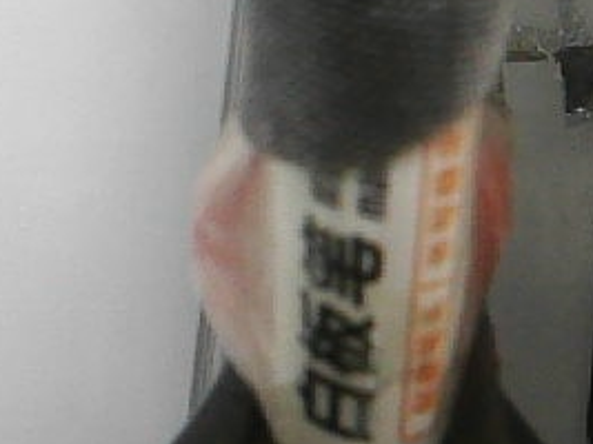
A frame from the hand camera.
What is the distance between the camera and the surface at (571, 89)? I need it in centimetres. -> 95.7
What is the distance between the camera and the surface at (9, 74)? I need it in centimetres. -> 32.0
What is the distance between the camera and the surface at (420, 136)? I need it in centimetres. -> 7.8
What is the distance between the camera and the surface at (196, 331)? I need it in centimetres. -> 37.4
